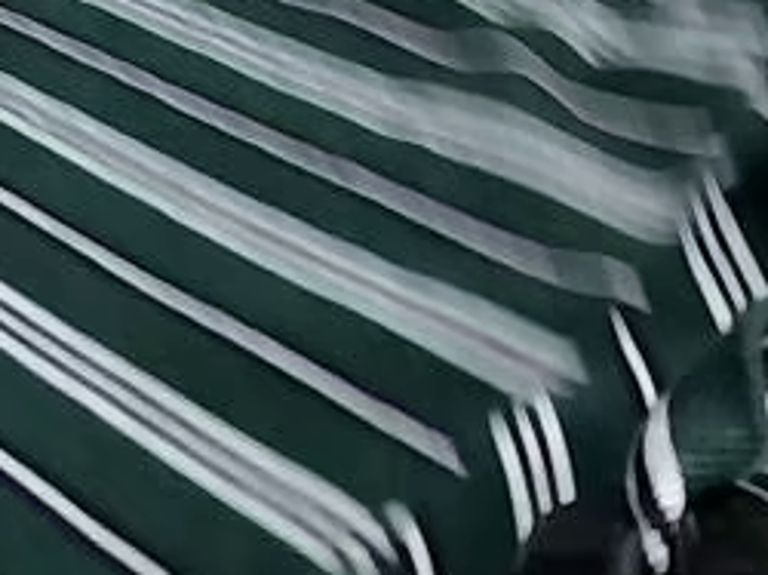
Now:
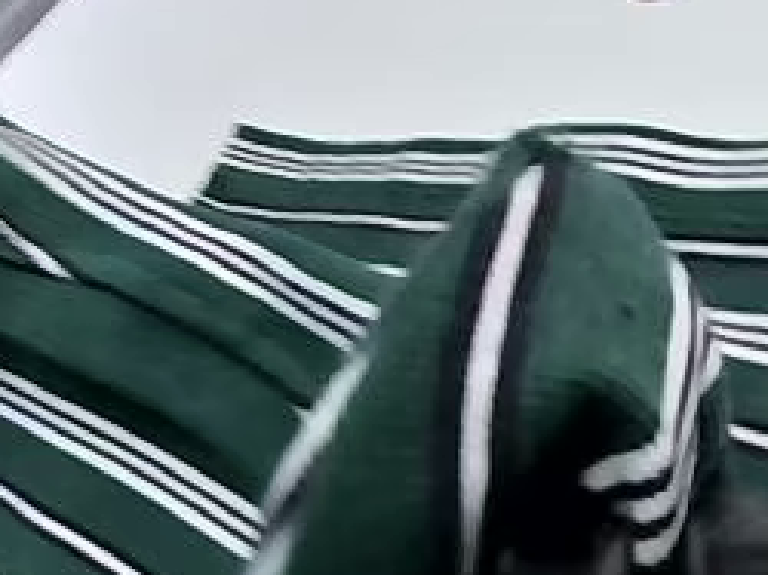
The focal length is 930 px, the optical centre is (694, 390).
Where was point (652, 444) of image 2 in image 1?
moved
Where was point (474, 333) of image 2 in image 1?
moved
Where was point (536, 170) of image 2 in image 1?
moved
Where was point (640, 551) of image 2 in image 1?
on the gripper
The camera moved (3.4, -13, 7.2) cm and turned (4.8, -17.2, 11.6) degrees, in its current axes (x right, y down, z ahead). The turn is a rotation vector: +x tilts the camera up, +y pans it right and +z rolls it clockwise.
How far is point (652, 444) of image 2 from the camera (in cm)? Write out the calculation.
Match in image 1: it moved, so can't triangulate
Estimated depth ≈ 8.0 cm
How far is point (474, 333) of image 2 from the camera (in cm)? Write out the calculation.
Match in image 1: it moved, so can't triangulate
Estimated depth ≈ 7.5 cm
